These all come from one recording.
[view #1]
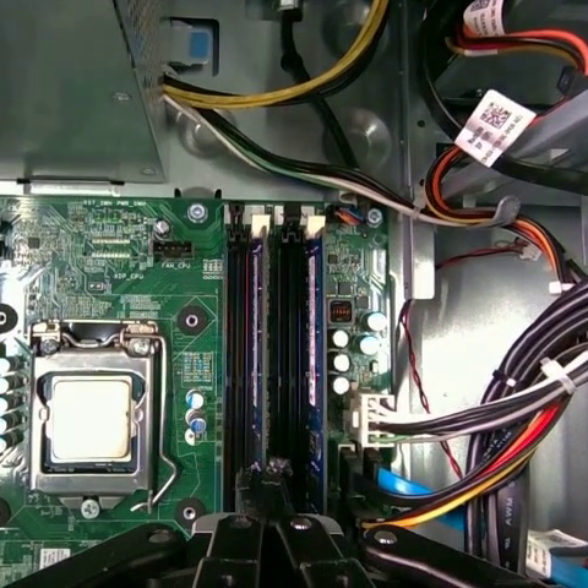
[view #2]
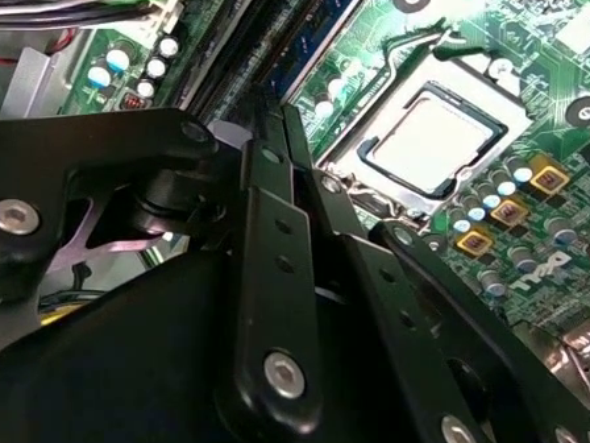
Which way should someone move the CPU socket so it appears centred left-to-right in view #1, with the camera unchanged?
right
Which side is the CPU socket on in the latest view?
right
